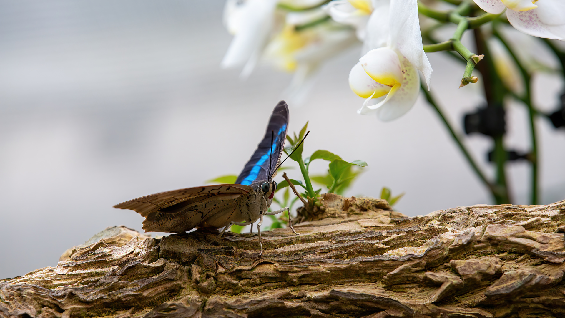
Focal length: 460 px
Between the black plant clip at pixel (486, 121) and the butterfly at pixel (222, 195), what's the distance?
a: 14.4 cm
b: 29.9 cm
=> a
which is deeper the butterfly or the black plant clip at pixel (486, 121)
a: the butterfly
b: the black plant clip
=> b
